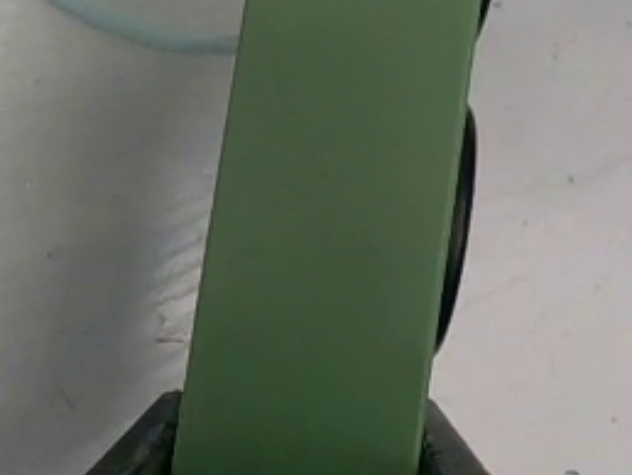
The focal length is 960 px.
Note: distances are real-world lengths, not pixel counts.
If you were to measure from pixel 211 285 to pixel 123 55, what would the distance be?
8.4cm

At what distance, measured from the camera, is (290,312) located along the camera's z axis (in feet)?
0.362

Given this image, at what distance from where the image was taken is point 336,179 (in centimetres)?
11.2

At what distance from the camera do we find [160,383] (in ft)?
0.613

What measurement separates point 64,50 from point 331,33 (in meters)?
0.079

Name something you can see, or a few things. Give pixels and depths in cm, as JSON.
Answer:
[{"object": "green strip", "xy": [353, 99], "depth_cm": 11.3}]

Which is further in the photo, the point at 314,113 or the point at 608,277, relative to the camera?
the point at 608,277

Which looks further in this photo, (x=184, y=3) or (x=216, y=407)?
(x=184, y=3)

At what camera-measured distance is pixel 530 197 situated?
0.769 ft

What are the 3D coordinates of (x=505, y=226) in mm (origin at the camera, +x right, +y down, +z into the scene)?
(46, -3, 230)

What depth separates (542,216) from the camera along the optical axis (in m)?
0.237

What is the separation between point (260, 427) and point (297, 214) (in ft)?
0.082

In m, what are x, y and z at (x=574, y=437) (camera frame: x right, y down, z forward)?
(0.067, 0.052, 0.245)

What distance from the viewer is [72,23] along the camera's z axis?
17.6 cm

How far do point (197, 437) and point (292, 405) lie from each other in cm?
1.1

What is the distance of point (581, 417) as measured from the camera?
0.247m

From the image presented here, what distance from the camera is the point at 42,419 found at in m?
0.175
